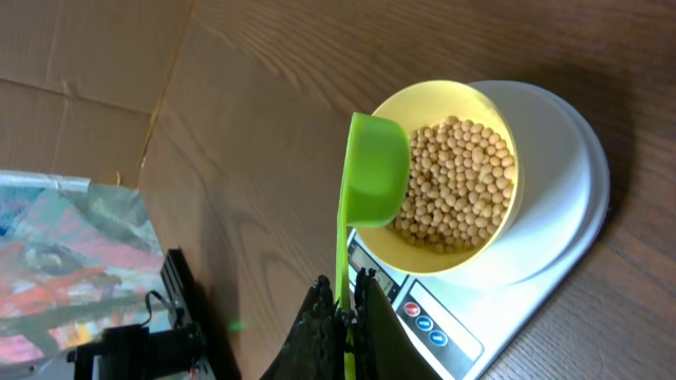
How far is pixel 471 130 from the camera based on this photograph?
0.746 feet

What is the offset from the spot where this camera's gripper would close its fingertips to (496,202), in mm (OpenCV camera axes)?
(100, -26, 116)

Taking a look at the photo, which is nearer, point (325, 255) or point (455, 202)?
point (455, 202)

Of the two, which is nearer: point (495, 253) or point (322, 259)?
point (495, 253)

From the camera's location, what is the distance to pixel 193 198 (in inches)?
25.10

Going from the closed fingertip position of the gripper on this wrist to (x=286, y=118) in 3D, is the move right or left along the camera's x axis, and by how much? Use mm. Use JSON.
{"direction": "left", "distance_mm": 64}

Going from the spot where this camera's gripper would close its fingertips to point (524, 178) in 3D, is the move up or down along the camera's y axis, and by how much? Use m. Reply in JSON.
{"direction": "up", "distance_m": 0.040}

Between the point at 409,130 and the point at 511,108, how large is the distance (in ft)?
0.225

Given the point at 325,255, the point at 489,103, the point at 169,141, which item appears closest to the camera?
the point at 489,103

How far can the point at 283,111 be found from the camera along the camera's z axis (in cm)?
46.1

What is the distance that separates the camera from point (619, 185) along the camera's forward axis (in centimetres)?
20.5

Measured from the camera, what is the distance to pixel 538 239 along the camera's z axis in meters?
0.199

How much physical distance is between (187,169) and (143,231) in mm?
467

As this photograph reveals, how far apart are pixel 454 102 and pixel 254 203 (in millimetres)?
338

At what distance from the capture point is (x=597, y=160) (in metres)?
0.192

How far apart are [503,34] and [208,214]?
50.3cm

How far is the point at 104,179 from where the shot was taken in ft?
2.863

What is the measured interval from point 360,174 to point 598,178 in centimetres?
15.8

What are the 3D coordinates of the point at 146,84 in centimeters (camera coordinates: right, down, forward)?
(-44.9, -24.6, 81.1)

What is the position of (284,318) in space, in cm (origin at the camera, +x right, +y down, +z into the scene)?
(-6.0, 15.7, 41.2)

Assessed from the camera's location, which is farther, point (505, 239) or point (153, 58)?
point (153, 58)

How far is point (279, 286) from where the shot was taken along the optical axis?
42.7 cm

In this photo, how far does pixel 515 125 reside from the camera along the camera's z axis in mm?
213

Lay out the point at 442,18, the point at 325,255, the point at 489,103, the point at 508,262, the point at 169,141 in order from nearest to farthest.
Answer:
the point at 489,103, the point at 508,262, the point at 442,18, the point at 325,255, the point at 169,141

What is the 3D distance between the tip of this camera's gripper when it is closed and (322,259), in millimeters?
286

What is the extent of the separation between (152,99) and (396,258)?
825 millimetres

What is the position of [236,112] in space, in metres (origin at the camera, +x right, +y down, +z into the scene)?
(-0.160, -0.123, 0.556)
